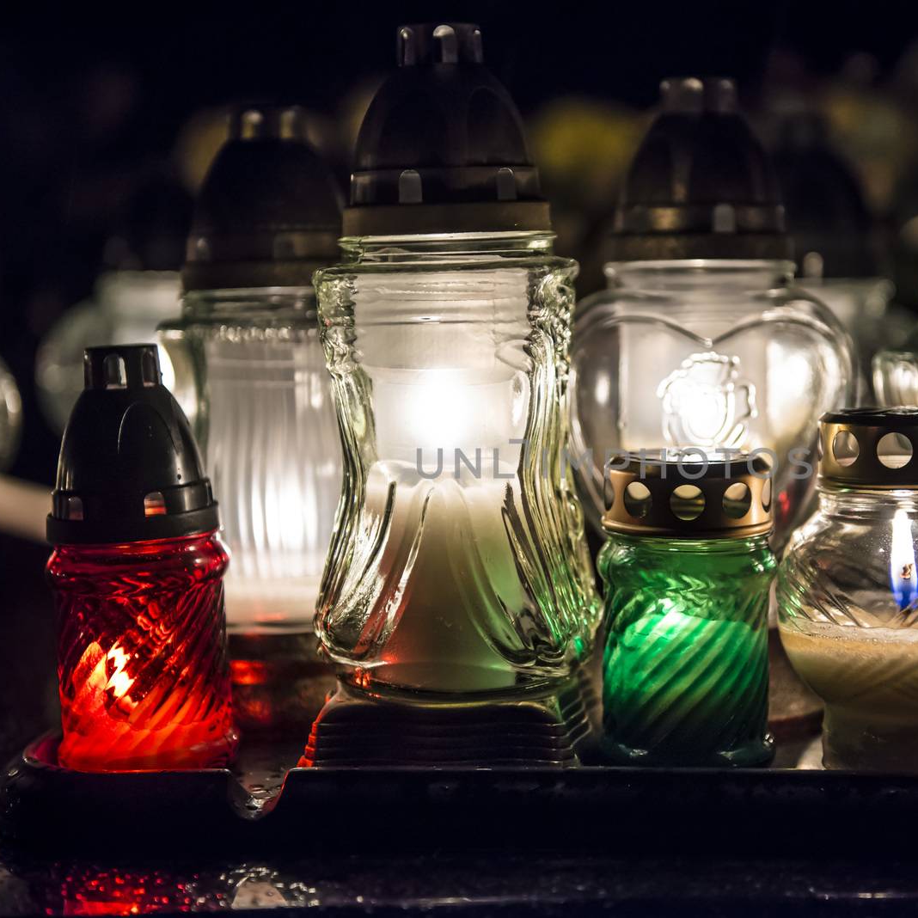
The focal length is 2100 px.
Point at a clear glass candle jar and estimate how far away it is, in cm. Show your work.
Position in the image: (705, 312)
Endpoints: (688, 77), (775, 539)
Span in the image = sqrt((775 - 688)**2 + (539 - 77)**2) = 470 px
True span ~ 19.1 cm
Distance = focal length * true span / span in the image = 2100 * 19.1 / 470 = 85.3 cm
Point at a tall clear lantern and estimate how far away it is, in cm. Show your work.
Position in the image: (450, 403)
Endpoints: (445, 29), (456, 755)
Span in the image = sqrt((456 - 445)**2 + (755 - 29)**2) = 726 px
True span ~ 26.0 cm
Distance = focal length * true span / span in the image = 2100 * 26.0 / 726 = 75.2 cm
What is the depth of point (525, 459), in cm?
75.8
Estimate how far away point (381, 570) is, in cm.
75.4
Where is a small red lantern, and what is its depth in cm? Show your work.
Position in the image: (138, 580)
Endpoints: (122, 349), (150, 766)
Span in the image = sqrt((150 - 122)**2 + (766 - 349)**2) = 418 px
True span ~ 14.9 cm
Distance = focal length * true span / span in the image = 2100 * 14.9 / 418 = 74.9 cm
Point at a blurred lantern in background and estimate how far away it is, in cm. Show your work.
Position in the image: (262, 378)
Endpoints: (253, 106), (308, 716)
Span in the image = sqrt((308 - 253)**2 + (716 - 106)**2) = 612 px
True span ~ 24.8 cm
Distance = focal length * true span / span in the image = 2100 * 24.8 / 612 = 85.1 cm
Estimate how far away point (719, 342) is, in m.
0.85
